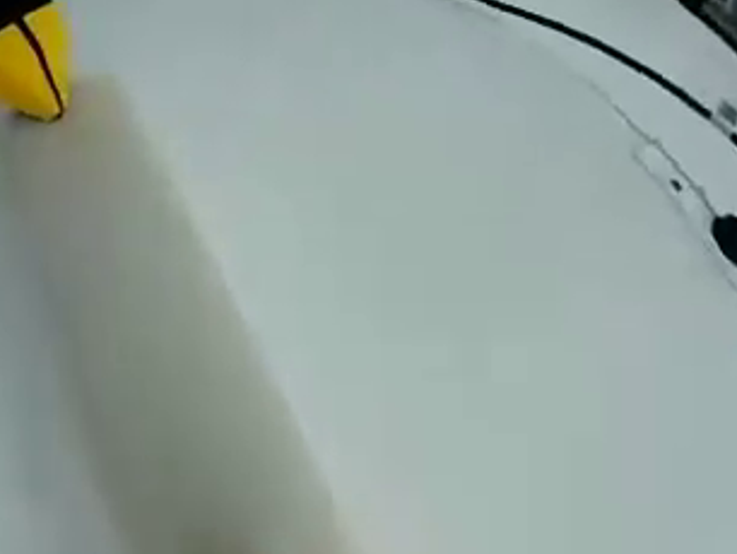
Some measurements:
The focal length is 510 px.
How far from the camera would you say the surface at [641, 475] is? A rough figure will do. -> 19cm.
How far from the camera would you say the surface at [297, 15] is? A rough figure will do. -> 31cm.
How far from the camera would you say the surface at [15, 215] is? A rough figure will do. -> 19cm.
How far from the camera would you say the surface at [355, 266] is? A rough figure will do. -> 21cm.
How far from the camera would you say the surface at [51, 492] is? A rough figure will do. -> 13cm.
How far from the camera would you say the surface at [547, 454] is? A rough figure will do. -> 18cm.
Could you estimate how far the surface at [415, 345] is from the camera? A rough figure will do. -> 19cm.
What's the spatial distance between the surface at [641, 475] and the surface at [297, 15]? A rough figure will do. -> 33cm.
